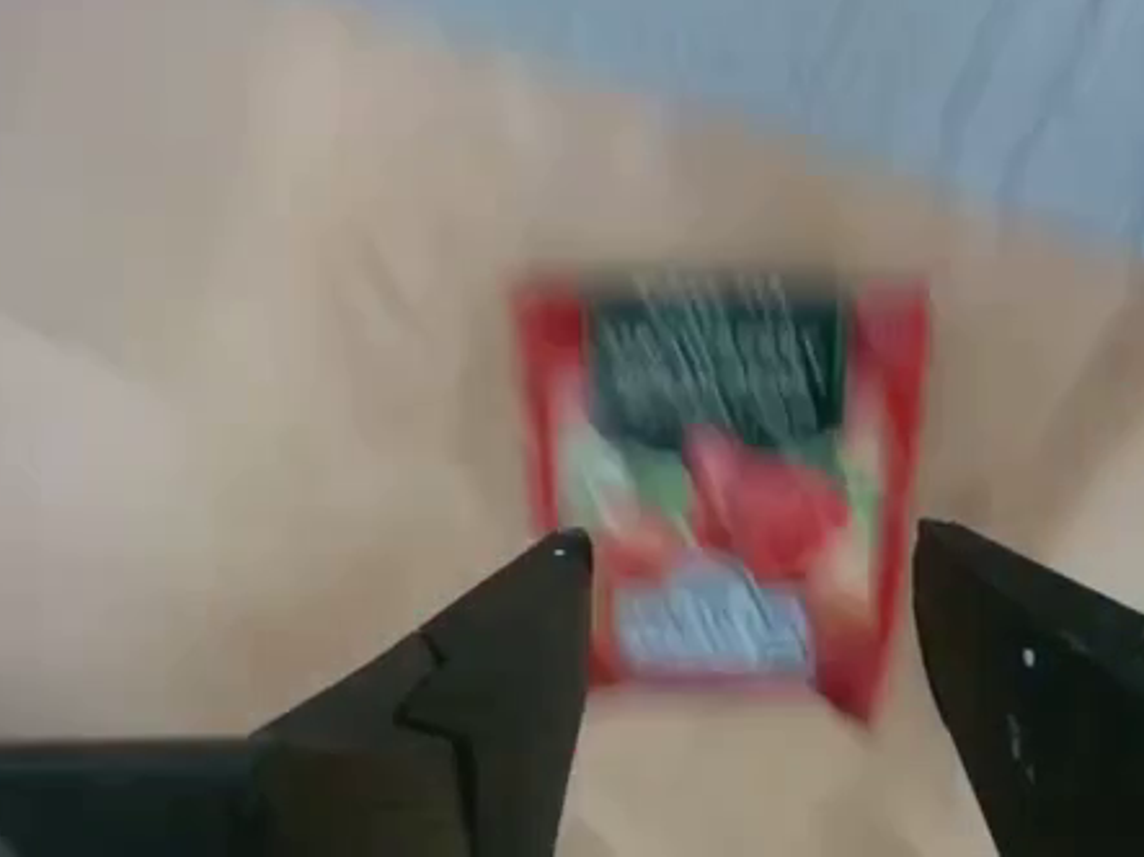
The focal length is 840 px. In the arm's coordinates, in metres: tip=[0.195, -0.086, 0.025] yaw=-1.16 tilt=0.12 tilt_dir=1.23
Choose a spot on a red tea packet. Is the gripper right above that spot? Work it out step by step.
Red tea packet: at (726, 447)
Spot straight below the gripper: (745, 480)
Error right in the image ≈ -0.003 m
Error up in the image ≈ 0.005 m
Image right, in the arm's axes = (cos(yaw), sin(yaw)) = (cos(-1.16), sin(-1.16)) = (0.399, -0.917)
Image up, in the arm's axes = (-sin(yaw), cos(yaw)) = (0.917, 0.399)
Move = error right * image right + error up * image up = -0.003 * (0.399, -0.917) + 0.005 * (0.917, 0.399) = (0.003, 0.005) m
New position = tip + move = (0.195, -0.086) + (0.003, 0.005) = (0.198, -0.081) m
Length of the move = sqrt(0.003^2 + 0.005^2) = 0.006 m
Lined up (within 0.02 m)? 0.006 < 0.02, so yes
